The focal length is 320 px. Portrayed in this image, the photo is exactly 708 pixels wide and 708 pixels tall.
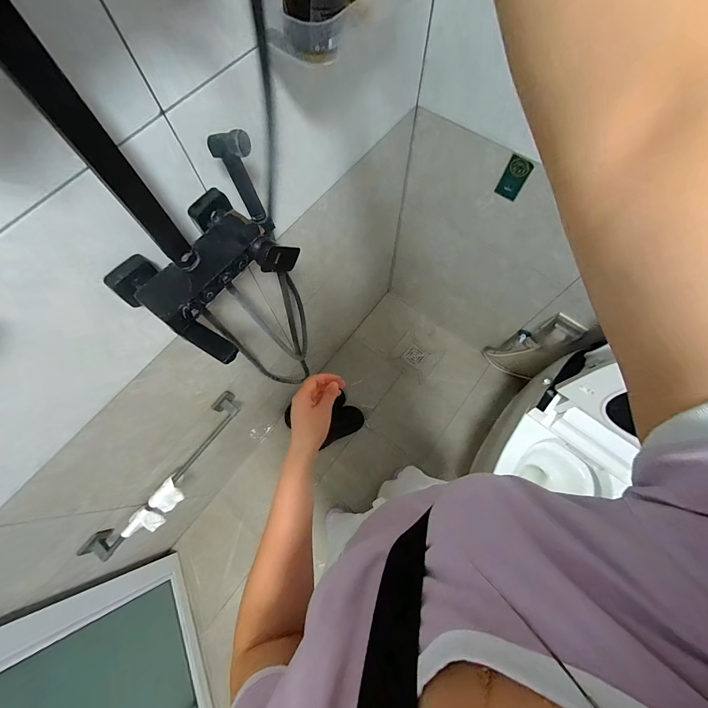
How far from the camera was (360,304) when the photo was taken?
1.522m

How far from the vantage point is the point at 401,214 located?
1177 mm

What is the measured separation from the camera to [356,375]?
1619 mm

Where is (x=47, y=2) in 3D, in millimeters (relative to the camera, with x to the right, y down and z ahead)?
(-247, -284, 261)

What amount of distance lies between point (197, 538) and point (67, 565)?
557 millimetres

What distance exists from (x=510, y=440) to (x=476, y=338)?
56.7 cm

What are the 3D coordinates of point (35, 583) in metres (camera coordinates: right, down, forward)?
(-0.708, 0.509, 0.719)

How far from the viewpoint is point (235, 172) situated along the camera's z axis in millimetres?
422

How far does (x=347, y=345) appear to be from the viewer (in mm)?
1611

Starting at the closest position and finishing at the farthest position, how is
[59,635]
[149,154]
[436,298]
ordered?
[149,154], [59,635], [436,298]

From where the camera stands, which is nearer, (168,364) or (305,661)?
(305,661)

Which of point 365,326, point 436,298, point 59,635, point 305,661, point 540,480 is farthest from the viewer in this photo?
point 365,326

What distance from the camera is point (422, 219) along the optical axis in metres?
1.173

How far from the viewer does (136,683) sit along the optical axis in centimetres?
93.0

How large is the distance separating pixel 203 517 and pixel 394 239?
1.356m

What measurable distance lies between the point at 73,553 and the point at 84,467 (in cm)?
32.6

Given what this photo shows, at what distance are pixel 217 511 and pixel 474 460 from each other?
43.91 inches

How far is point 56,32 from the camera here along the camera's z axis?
274mm

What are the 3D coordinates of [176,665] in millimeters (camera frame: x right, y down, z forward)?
(-586, 1028, 1069)

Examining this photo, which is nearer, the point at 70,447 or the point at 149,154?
the point at 149,154

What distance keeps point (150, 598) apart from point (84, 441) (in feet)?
2.780

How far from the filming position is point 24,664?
0.707 meters

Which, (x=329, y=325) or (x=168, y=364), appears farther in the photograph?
(x=329, y=325)
